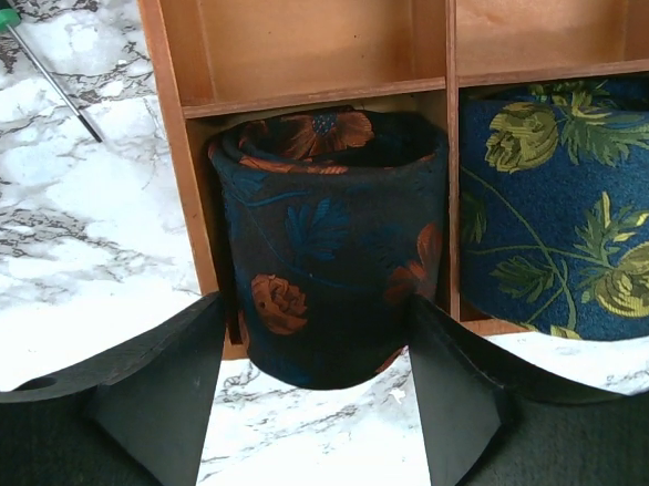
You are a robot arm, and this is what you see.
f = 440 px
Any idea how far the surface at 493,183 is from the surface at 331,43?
~86 millimeters
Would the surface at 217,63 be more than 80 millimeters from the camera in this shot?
yes
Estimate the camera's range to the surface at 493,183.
~126 millimeters
